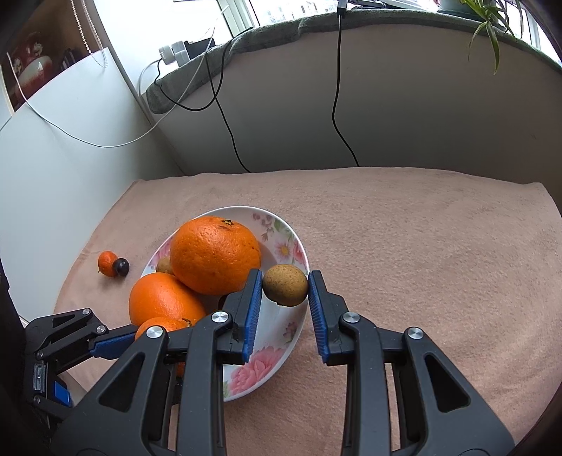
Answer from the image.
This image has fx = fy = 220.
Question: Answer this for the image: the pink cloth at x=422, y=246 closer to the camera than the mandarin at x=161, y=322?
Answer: No

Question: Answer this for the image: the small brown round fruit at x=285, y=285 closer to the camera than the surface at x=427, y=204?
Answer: Yes

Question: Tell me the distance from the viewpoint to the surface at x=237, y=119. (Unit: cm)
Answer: 38.2 cm or so.

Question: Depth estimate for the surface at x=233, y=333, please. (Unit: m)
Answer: The depth is 0.071 m.

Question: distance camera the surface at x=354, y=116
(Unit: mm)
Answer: That's 306 mm.

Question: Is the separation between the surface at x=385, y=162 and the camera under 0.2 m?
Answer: No

